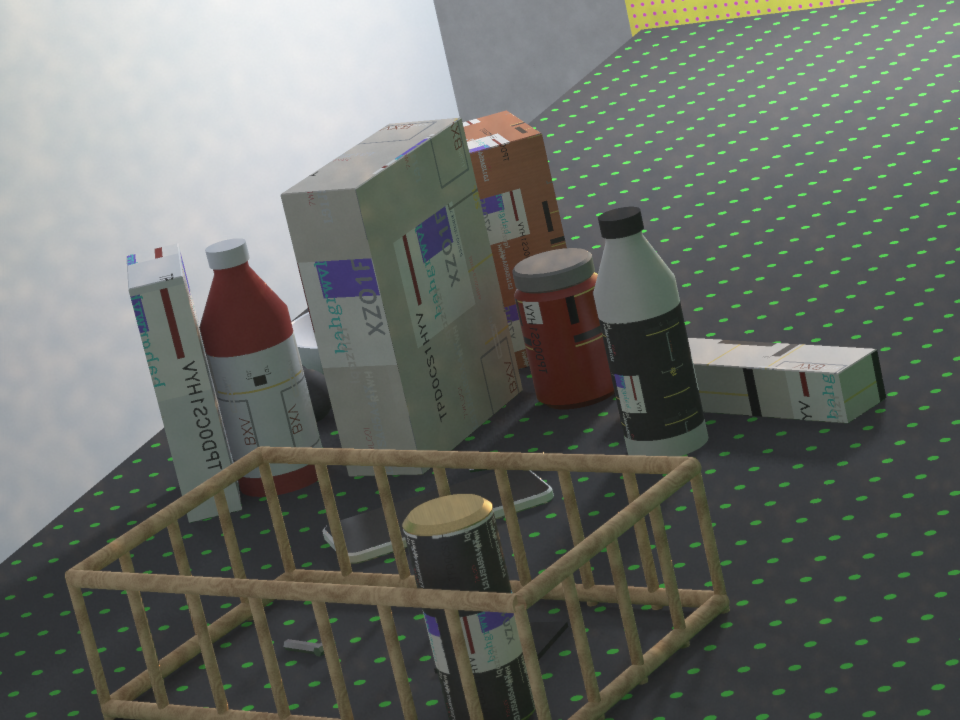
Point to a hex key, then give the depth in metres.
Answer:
(304, 647), 2.108 metres

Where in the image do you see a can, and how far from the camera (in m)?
(475, 564), 1.895 m

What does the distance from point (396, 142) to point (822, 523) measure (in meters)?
0.48

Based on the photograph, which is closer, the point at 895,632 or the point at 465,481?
the point at 895,632

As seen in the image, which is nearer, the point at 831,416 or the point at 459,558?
the point at 459,558

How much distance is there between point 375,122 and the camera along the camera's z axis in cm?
355.6

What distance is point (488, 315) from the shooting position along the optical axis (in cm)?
247.5

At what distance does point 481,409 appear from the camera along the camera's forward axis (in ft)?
8.07

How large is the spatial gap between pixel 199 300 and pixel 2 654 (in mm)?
994

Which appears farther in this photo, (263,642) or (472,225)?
(472,225)

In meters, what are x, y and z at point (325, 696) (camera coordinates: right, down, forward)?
(-0.095, 0.207, 2.037)

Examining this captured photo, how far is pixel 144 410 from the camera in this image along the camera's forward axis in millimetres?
3078

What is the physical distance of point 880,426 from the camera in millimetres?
2275

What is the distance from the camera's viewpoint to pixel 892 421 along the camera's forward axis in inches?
89.73

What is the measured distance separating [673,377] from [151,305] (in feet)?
1.23

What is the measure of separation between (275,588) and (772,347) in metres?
0.55

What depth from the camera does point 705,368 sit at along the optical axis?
2363mm

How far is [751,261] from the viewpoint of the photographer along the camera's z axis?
2705mm

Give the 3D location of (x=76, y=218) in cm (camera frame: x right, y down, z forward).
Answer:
(-36.4, -12.8, 299.4)
